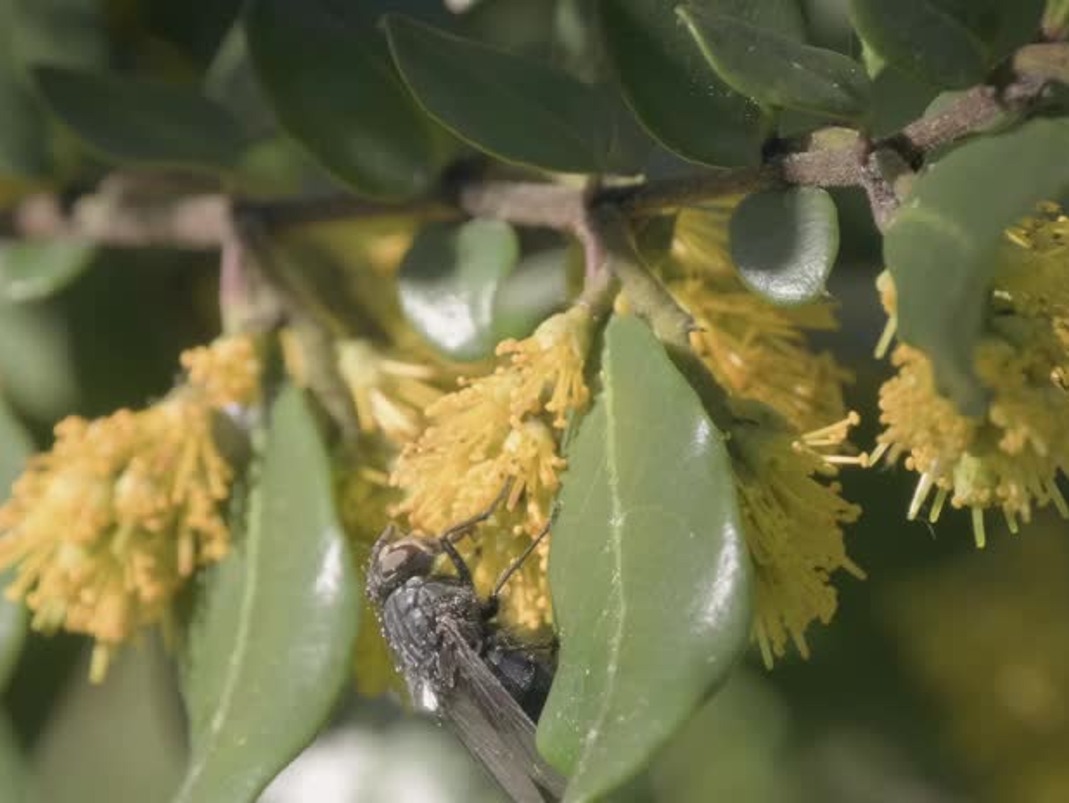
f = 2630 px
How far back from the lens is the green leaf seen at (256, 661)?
About 8.6 cm.
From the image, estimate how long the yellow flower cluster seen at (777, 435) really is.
About 1.5 cm.
